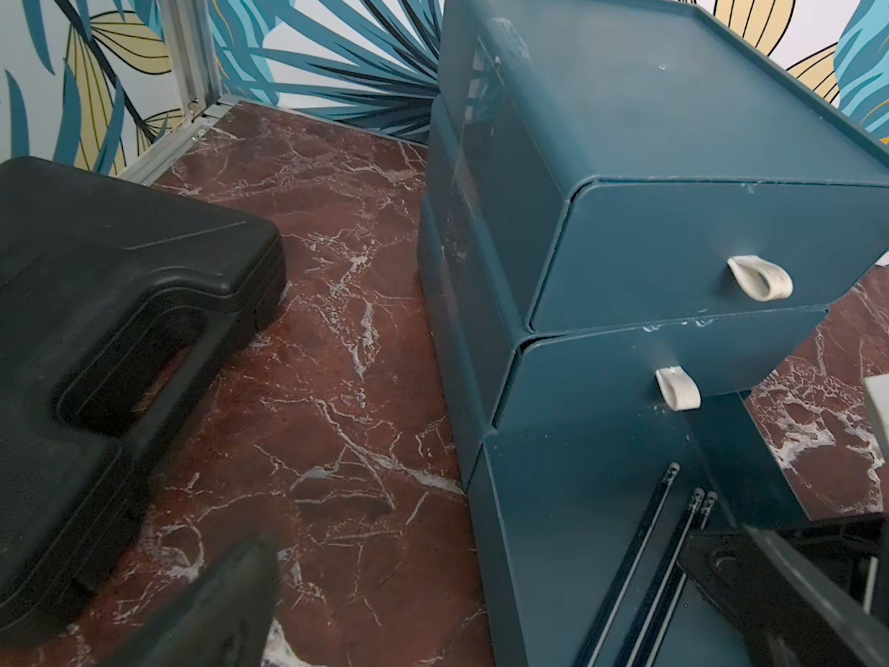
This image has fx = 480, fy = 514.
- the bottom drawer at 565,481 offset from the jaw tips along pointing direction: 16.8 cm
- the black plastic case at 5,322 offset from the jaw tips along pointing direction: 14.9 cm
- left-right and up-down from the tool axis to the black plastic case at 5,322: left: 25.6 cm, then down: 4.1 cm
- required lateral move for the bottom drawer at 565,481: right
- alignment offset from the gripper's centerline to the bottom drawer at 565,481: right: 4.0 cm, then down: 16.9 cm
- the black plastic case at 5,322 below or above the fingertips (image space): above
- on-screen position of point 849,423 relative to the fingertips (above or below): above
